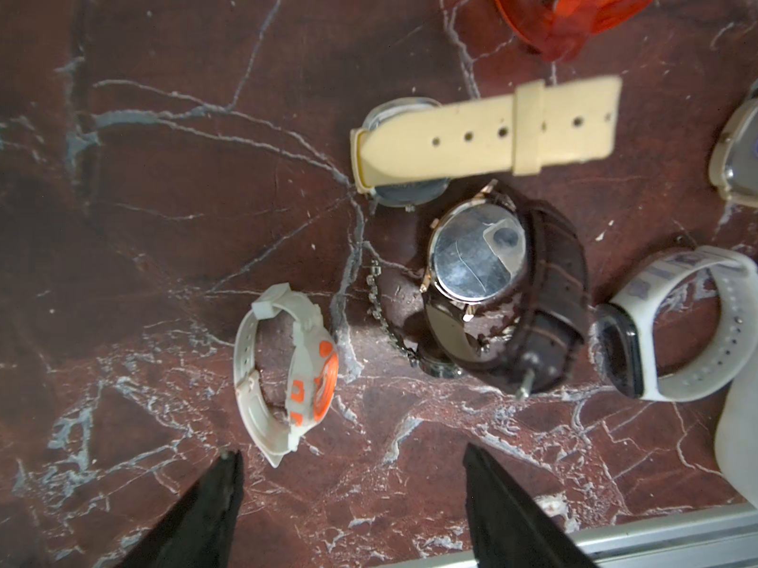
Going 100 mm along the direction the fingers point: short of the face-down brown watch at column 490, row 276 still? no
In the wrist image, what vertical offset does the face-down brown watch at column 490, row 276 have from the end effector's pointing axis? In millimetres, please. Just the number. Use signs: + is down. -32
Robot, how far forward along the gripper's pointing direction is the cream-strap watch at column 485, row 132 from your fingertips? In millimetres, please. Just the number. 14
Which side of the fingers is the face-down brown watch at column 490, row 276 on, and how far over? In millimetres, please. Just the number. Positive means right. 56
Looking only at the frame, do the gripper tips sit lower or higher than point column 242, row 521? higher
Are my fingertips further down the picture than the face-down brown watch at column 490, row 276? yes
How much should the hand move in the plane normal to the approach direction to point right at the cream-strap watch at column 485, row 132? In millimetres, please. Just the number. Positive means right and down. 29, -84
